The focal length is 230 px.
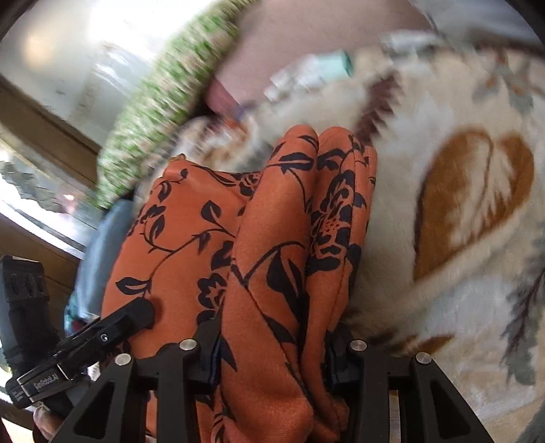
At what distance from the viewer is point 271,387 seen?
6.0 cm

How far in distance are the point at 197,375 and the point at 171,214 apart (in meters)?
0.144

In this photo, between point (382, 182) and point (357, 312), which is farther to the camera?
point (382, 182)

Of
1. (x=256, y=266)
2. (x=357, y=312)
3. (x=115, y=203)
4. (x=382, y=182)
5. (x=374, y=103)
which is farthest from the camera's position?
(x=115, y=203)

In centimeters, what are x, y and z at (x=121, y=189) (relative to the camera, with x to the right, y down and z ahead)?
(-43.8, -10.4, 54.5)

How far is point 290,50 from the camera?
1.097 ft

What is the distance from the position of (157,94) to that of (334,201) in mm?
479

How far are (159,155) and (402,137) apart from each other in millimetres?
553

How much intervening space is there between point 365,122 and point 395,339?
0.688 ft

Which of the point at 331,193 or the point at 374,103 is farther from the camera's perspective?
the point at 374,103

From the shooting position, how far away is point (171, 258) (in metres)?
0.152

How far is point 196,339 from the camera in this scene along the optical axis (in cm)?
8.0

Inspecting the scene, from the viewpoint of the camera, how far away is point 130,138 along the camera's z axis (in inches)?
18.21

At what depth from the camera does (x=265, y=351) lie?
0.220 ft

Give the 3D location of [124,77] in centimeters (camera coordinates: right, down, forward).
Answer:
(-63.2, -65.0, 66.7)

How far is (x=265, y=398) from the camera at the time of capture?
58 mm

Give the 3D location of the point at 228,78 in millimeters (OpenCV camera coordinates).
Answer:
(-93, -311, 409)

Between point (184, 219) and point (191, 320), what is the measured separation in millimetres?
80

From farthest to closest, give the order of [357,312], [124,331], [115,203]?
[115,203], [357,312], [124,331]

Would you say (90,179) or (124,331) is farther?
(90,179)

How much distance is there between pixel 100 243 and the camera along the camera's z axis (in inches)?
18.85

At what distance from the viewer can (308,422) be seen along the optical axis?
0.172ft

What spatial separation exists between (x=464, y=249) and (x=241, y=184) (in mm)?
183
